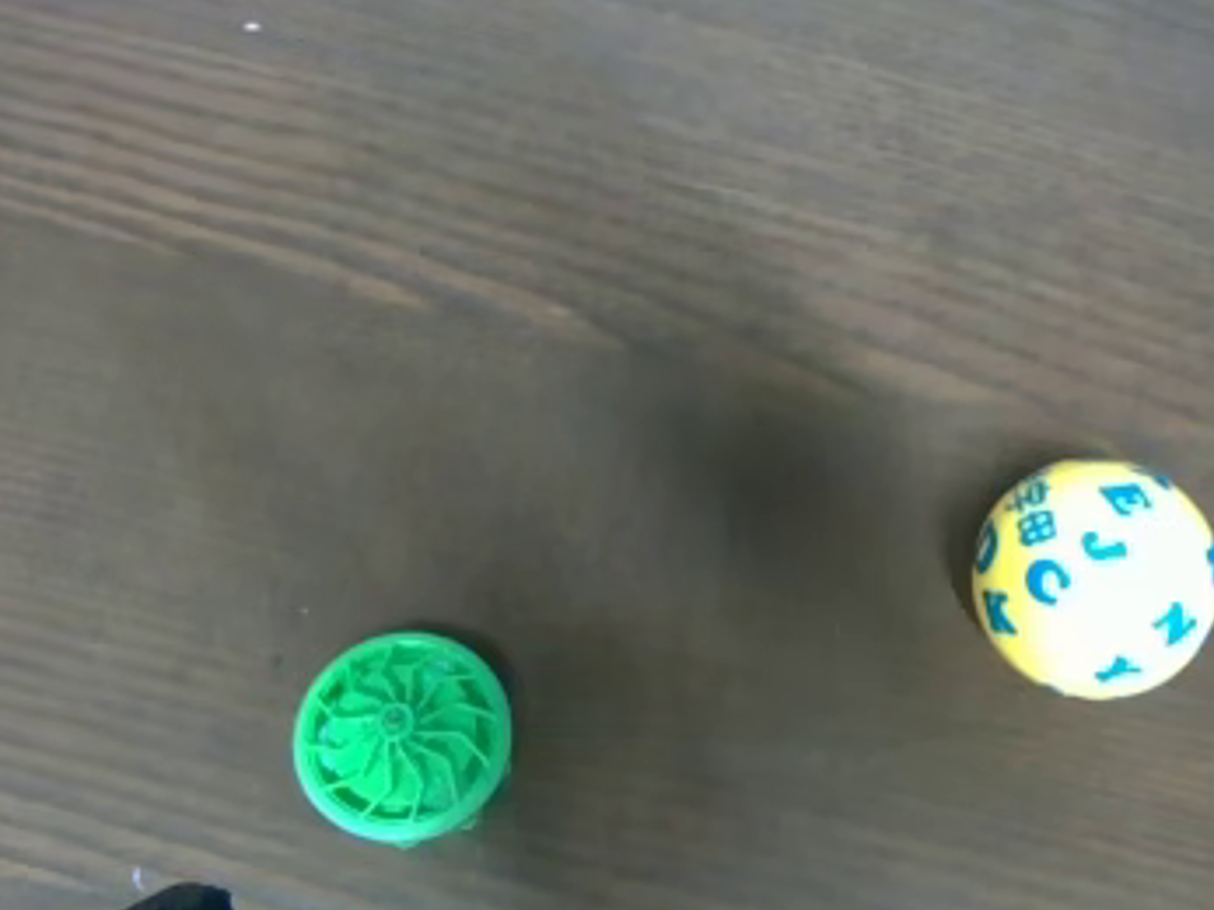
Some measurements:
**Question:** Would light from a torch held at the green round toy have to travel left or right across the picture to reach the yellow ball?
a. left
b. right
**Answer:** b. right

**Question:** To set a sponge in the same half of the image as the yellow ball, should the robot put it in the left or right half?
a. right
b. left
**Answer:** a. right

**Question:** If a gradient fades the image to black at its top edge, which of the yellow ball or the green round toy would be dimmed more?
a. the yellow ball
b. the green round toy
**Answer:** a. the yellow ball

